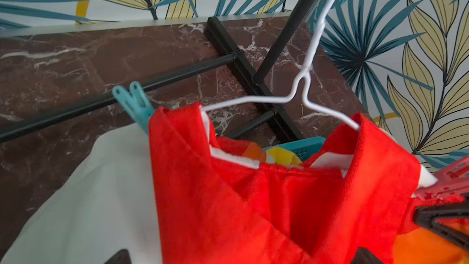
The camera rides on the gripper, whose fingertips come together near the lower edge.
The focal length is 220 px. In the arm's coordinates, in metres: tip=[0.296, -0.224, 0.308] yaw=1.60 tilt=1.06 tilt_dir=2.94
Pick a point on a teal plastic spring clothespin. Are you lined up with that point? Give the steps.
Teal plastic spring clothespin: at (143, 112)
Spot straight below the gripper: (206, 263)
Error right in the image ≈ -0.059 m
Error up in the image ≈ 0.102 m
Image right, in the arm's axes = (cos(yaw), sin(yaw)) = (cos(1.60), sin(1.60)) = (-0.029, 1.000)
Image up, in the arm's axes = (-sin(yaw), cos(yaw)) = (-1.000, -0.029)
Move = error right × image right + error up × image up = -0.059 × (-0.029, 1.000) + 0.102 × (-1.000, -0.029) = (-0.100, -0.062) m
Target = tip + move = (0.296, -0.224) + (-0.100, -0.062) = (0.196, -0.286) m
Distance to move = √((-0.100)² + (-0.062)²) = 0.118 m
Lined up (within 0.02 m)? 0.118 ≥ 0.02, so no
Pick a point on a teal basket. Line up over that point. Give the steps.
Teal basket: at (305, 147)
Spot straight below the gripper: (206, 263)
Error right in the image ≈ 0.197 m
Error up in the image ≈ 0.174 m
Image right, in the arm's axes = (cos(yaw), sin(yaw)) = (cos(1.60), sin(1.60)) = (-0.029, 1.000)
Image up, in the arm's axes = (-sin(yaw), cos(yaw)) = (-1.000, -0.029)
Move = error right × image right + error up × image up = 0.197 × (-0.029, 1.000) + 0.174 × (-1.000, -0.029) = (-0.180, 0.192) m
Target = tip + move = (0.296, -0.224) + (-0.180, 0.192) = (0.116, -0.032) m
Distance to move = √((-0.180)² + 0.192²) = 0.263 m
Lined up before the move (within 0.02 m)? 0.263 ≥ 0.02, so no
